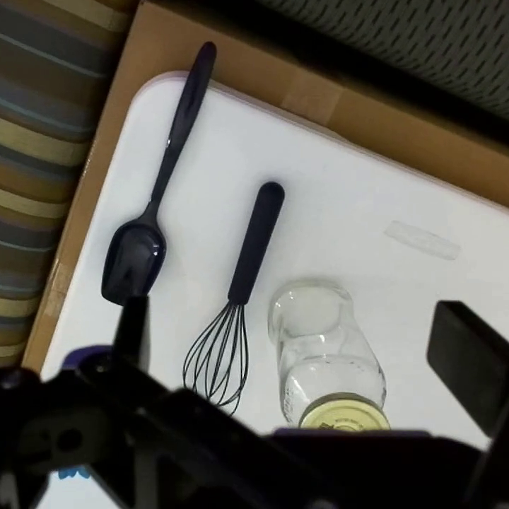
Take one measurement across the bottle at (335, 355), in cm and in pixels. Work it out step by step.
Physical size ≈ 8.4 cm
Edge pixels: (277, 364), (372, 350)
Size in the image = √((372 - 277)² + (364 - 350)²) = 96 px
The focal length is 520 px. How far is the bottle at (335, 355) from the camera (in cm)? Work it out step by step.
Depth = focal length × physical size / size in the image = 520 × 8.4 / 96 = 45.5 cm
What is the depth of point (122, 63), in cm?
48.9
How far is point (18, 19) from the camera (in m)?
0.50
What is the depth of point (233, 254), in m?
0.52
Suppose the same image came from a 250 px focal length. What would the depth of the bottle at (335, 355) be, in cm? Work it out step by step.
Depth = focal length × physical size / size in the image = 250 × 8.4 / 96 = 21.9 cm
